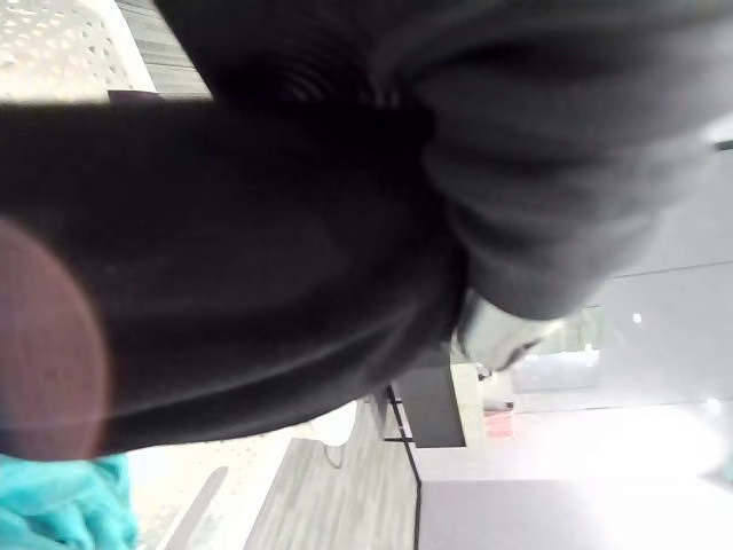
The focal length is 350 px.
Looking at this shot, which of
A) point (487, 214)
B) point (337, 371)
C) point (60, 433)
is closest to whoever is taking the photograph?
point (487, 214)

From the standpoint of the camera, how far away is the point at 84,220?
8.5cm

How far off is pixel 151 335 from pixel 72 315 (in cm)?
1.8

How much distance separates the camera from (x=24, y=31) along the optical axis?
0.666 feet

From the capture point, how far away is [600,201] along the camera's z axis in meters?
0.062

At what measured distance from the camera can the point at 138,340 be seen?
0.326 feet

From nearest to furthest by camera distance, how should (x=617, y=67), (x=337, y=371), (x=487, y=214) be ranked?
(x=617, y=67) → (x=487, y=214) → (x=337, y=371)

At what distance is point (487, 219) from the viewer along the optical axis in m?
0.069

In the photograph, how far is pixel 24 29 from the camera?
202 mm

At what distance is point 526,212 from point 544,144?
0.042ft

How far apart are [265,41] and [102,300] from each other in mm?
88

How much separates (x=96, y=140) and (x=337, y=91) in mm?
62

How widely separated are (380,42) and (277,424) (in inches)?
3.95

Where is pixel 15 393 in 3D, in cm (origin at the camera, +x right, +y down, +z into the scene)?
(-11.3, 3.3, 10.7)

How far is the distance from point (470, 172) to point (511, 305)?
3.6cm

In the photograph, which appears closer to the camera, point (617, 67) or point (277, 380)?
point (617, 67)

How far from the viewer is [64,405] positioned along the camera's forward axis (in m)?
0.113

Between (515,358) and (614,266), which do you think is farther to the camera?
(515,358)

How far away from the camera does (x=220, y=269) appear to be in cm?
9.1

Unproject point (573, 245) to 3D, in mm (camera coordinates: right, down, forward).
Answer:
(39, -8, 70)

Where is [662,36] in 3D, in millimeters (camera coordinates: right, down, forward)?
(34, -30, 42)

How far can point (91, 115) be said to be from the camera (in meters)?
0.084
